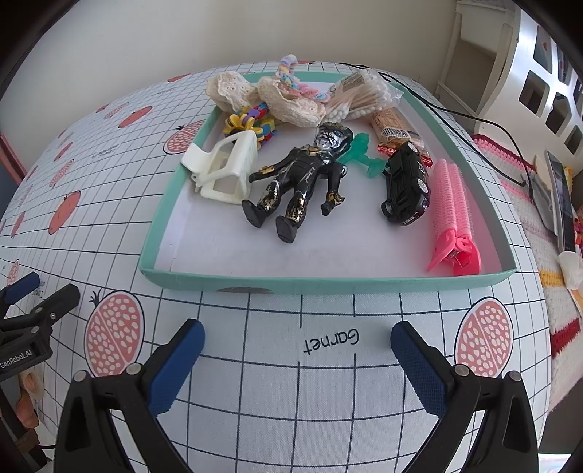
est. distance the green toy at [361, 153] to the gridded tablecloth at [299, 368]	150 mm.
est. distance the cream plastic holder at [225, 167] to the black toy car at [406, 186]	114 mm.
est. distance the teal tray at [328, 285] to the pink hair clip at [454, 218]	93 mm.
